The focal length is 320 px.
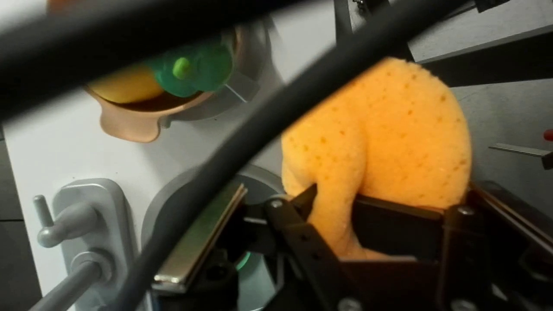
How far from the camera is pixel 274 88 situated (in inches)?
10.78

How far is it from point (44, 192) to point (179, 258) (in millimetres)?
268

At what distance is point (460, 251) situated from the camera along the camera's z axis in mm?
89

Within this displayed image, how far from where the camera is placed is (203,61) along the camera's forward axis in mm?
165

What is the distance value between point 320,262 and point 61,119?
28.6 centimetres

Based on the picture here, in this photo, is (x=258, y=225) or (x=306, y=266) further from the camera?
(x=258, y=225)

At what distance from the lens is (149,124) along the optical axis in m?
0.205

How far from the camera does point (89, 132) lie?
281 mm

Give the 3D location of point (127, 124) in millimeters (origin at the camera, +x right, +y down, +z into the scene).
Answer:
(-97, -21, 205)

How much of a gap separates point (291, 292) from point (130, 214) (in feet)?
0.821

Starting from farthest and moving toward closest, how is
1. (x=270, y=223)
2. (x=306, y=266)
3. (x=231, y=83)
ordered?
(x=231, y=83), (x=270, y=223), (x=306, y=266)

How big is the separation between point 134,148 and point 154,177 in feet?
0.104

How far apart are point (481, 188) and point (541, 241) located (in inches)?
1.21

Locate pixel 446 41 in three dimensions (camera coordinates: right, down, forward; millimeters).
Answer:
(547, -371, 1024)

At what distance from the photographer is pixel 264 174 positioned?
0.283m

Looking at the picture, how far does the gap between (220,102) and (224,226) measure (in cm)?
17.6

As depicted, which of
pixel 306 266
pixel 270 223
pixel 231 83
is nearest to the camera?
pixel 306 266

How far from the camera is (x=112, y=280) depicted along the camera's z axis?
284 mm

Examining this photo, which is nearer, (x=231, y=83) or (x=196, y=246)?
(x=196, y=246)

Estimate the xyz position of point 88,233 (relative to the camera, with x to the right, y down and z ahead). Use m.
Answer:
(-0.163, 0.067, 0.275)

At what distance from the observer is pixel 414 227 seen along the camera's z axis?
12.0cm

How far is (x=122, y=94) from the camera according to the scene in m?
0.196

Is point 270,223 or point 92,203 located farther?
point 92,203
